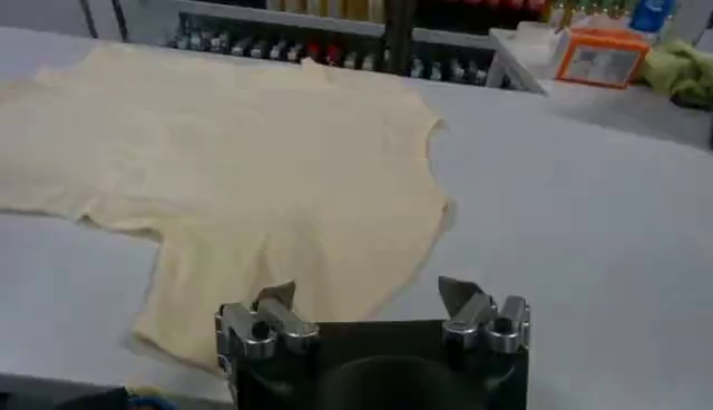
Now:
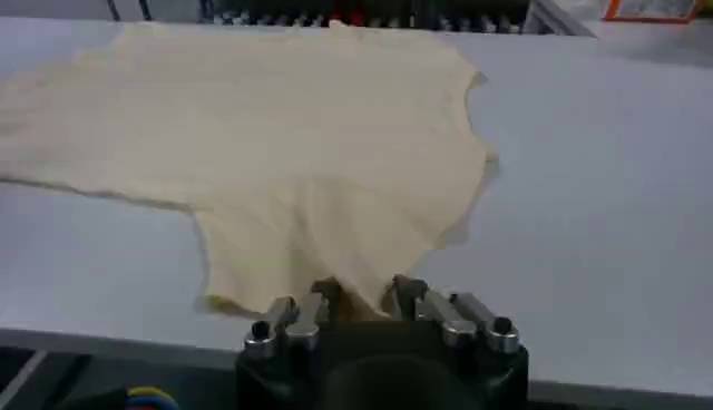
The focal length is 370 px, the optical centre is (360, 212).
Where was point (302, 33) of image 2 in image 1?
[276, 69]
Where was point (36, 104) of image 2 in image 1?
out of view
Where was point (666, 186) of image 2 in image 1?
[598, 241]
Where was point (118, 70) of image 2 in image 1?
[87, 92]
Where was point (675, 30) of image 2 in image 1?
[614, 95]
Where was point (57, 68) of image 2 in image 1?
[19, 84]
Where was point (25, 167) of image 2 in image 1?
out of view
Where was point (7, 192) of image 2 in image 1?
out of view
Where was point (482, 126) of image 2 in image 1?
[441, 174]
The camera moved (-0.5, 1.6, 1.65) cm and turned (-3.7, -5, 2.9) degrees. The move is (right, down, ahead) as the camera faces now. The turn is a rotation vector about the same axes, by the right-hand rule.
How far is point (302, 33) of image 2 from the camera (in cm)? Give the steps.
In image 1: (276, 69)
Lens distortion: small
Without the rotation = (276, 69) rotated by (3.7, 5, -2.9) degrees = (300, 47)
Parallax in y = 47 − 33 = 14 px
Pixels from centre = 47 − 212 = -165 px
Depth = (focal length × move down − pixels from centre × move ahead) ÷ parallax = (370 × 1.6 − (-165) × 1.65) ÷ 14 = (592 − (-272.25)) ÷ 14 = 864.25 ÷ 14 = 61.7 cm
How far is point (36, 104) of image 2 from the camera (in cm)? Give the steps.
In image 1: out of view, so can't triangulate
Depth ≈ 42.4 cm
